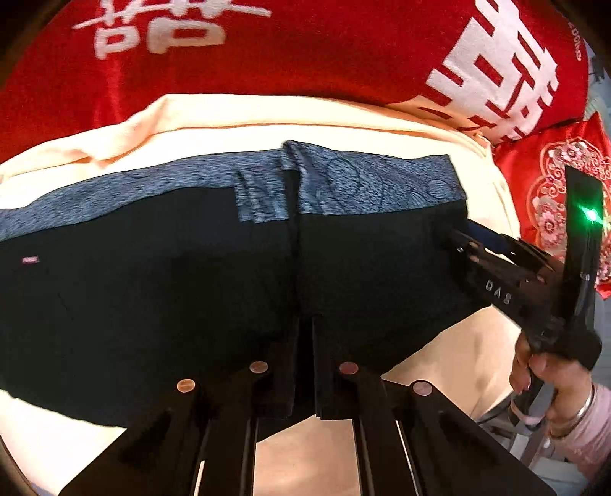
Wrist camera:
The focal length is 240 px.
Operator: What's the depth to the spot at <251, 210>, in m?
Robot: About 0.157 metres.
Operator: Depth-wise, which is further back, the spot at <284, 202> or the spot at <225, 327>?
Robot: The spot at <284, 202>, I'd say.
Operator: I'm checking: the spot at <506, 229> further than 0.6 metres from the camera?
Robot: no
Operator: Okay, the spot at <141, 313> versus the spot at <320, 373>: which one's closer to the camera?
Robot: The spot at <320, 373> is nearer.
Operator: How far into the scene is the spot at <315, 430>, counting from the camera, in m?
Robot: Estimated at 0.131 metres.
Operator: Length of the straight line joining the spot at <315, 430> and the spot at <225, 327>, in m?
Robot: Close to 0.093 metres.
